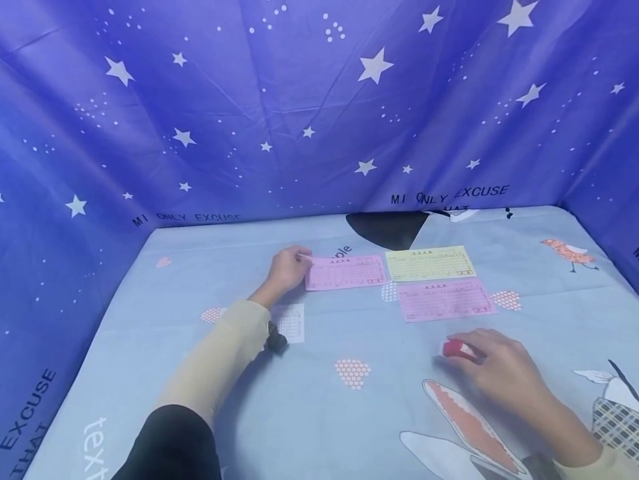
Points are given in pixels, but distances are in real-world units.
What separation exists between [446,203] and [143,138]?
0.650 m

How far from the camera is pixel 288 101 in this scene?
48.0 cm

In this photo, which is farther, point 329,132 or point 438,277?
point 438,277

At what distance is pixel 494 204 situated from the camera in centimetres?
72.9

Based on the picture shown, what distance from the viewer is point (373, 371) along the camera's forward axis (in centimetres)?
51.1

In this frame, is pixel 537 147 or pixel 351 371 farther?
pixel 537 147

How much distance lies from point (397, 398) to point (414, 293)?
20.7cm

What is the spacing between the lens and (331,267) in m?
0.655

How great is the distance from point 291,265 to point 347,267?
13.8cm

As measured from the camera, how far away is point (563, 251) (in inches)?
24.31

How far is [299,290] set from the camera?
62.1 cm

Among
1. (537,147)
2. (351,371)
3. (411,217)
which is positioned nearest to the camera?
(351,371)

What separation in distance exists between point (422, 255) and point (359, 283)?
5.97 inches

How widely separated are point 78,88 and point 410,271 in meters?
0.672

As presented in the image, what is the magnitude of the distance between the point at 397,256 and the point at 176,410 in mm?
487

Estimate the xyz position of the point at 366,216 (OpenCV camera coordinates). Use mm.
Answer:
(112, -62, 737)

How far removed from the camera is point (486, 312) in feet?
1.840

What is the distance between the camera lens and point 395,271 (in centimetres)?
63.6

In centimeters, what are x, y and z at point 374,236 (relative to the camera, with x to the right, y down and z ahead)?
(12.4, -1.0, 70.6)

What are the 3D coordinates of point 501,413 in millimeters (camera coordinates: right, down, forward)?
(263, 278, 450)

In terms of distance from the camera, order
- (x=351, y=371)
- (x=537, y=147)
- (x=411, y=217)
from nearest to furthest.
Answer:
1. (x=351, y=371)
2. (x=537, y=147)
3. (x=411, y=217)

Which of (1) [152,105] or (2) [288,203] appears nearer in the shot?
(1) [152,105]

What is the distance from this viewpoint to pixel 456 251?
2.159 feet
